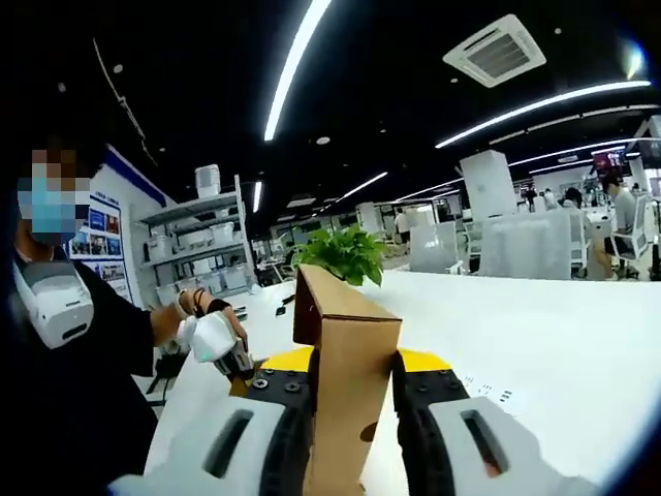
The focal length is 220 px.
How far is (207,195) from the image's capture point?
2201 millimetres

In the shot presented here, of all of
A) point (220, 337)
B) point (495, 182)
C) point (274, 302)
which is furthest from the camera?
point (495, 182)

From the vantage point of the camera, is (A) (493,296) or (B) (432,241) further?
(B) (432,241)

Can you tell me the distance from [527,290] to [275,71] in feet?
8.28

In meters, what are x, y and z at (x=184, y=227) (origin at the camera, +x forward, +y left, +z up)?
(3.082, 2.931, 0.436)

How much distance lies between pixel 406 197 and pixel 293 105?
3718 mm

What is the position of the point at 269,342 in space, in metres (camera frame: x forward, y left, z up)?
(0.651, 0.263, -0.303)

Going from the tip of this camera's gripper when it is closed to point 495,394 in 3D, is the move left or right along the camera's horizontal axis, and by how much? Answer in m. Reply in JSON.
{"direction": "right", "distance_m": 0.230}

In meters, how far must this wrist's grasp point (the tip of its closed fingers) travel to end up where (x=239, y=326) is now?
0.33

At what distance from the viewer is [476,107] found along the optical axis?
2.33 metres

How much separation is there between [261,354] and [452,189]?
232.04 inches

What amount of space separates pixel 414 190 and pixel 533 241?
4.81 metres

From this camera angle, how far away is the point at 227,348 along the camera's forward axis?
0.942ft

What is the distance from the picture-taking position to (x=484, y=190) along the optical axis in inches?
183.52

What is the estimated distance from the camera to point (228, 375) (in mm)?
318

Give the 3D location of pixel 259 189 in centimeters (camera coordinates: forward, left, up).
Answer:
(424.6, 187.6, 133.5)

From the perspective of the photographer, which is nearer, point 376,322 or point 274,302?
point 376,322

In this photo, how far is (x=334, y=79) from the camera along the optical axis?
1820 millimetres

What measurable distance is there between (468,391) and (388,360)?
12.11 inches

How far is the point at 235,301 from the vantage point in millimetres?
1417

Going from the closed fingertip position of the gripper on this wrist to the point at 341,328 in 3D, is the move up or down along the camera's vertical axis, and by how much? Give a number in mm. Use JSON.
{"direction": "up", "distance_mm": 20}

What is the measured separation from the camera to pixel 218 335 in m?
0.28

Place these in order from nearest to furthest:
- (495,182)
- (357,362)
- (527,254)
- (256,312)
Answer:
(357,362)
(527,254)
(256,312)
(495,182)

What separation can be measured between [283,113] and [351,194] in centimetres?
328.4

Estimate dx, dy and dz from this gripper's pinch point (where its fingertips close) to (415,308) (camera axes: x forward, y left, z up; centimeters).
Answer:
(58.6, -22.5, -14.0)

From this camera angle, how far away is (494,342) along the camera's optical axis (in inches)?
14.86
